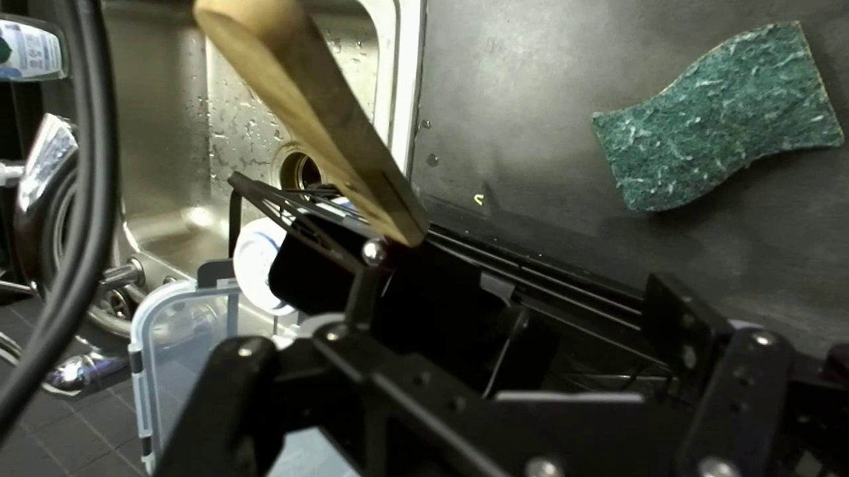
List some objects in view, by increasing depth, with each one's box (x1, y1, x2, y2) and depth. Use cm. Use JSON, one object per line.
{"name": "wooden handled utensil", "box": [194, 0, 428, 246], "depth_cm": 10.9}
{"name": "green scouring sponge", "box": [592, 22, 844, 211], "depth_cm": 25.7}
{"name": "white round lid", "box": [233, 217, 294, 315], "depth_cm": 32.9}
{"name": "clear plastic container", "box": [129, 280, 357, 477], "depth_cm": 38.4}
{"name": "dish soap bottle", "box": [0, 13, 68, 82], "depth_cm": 67.5}
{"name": "stainless steel sink", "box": [103, 0, 423, 300], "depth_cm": 78.2}

